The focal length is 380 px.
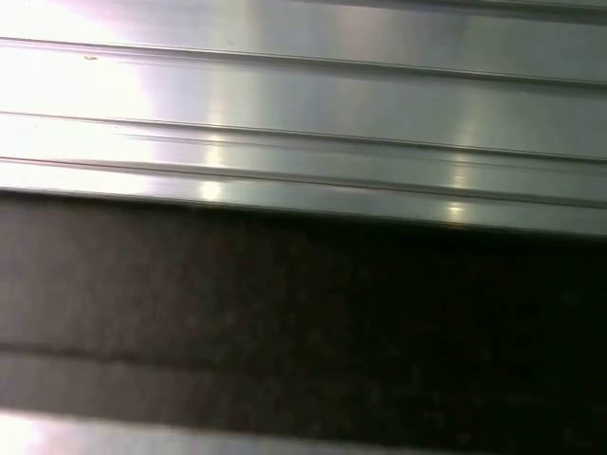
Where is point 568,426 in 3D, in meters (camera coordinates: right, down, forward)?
(0.126, 0.091, 0.176)

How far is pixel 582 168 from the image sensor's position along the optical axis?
0.624ft

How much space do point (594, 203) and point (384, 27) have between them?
0.461 ft

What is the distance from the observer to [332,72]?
0.193 m

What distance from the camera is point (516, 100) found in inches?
7.44

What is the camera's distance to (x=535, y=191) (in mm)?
191

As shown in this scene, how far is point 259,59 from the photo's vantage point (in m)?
0.194

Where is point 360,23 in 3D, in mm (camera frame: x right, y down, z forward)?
(31, -109, 192)

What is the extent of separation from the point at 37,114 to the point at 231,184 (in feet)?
0.363

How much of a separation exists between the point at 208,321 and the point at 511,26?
215mm

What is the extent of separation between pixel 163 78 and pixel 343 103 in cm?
9.5

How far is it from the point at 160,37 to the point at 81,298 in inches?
5.54

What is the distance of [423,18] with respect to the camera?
192 mm

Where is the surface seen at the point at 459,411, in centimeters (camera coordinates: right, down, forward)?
(7.6, 8.5, 17.9)

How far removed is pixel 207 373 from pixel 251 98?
5.58 inches

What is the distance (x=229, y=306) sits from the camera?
188 millimetres

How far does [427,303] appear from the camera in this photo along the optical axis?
0.602ft

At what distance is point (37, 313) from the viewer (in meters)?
0.189
